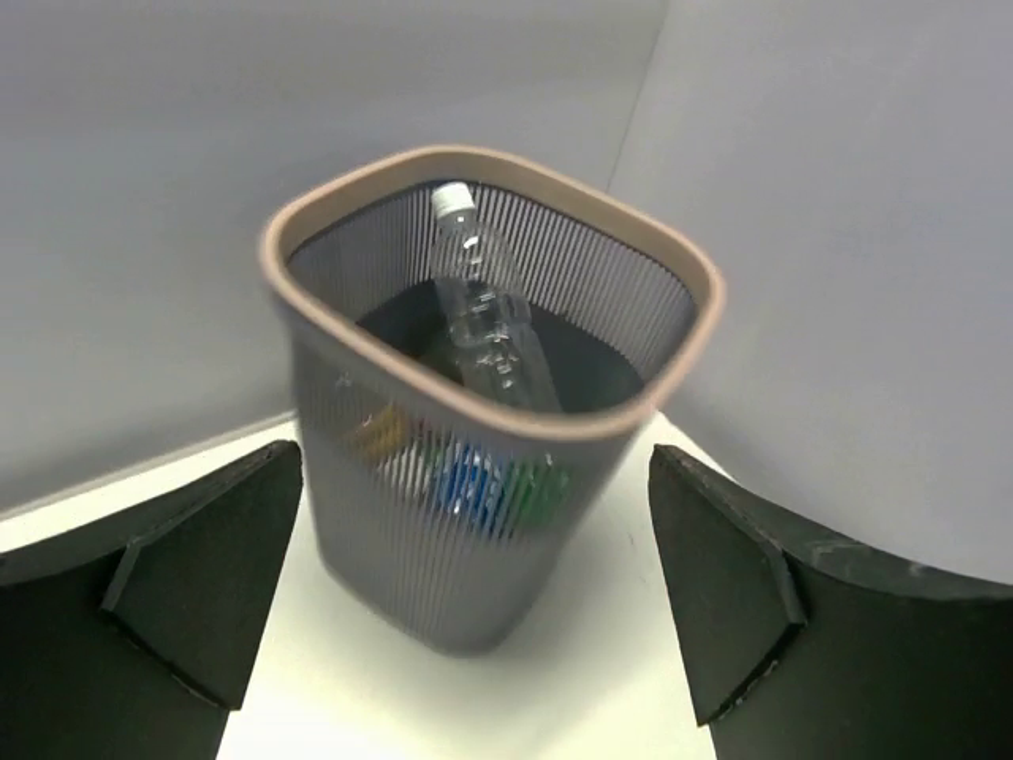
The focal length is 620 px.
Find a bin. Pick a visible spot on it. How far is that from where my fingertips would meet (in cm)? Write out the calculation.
Where the fingertips would meet: pixel (471, 456), depth ≈ 14.9 cm
Bin: pixel (415, 591), depth ≈ 44.6 cm
Ahead = object depth - fingertip depth = 44.6 - 14.9 = 29.7 cm
Right of the fingertips ≈ -5.1 cm
Down from the fingertips ≈ 13.1 cm
Straight-line distance = sqrt(ahead^2 + right^2 + down^2) = sqrt(29.7^2 + (-5.1)^2 + 13.1^2) = 32.9 cm
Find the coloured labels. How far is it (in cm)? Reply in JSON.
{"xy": [472, 486], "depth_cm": 32.9}
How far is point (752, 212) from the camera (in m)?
0.64
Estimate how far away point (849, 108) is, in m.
0.54
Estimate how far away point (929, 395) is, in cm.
55.8
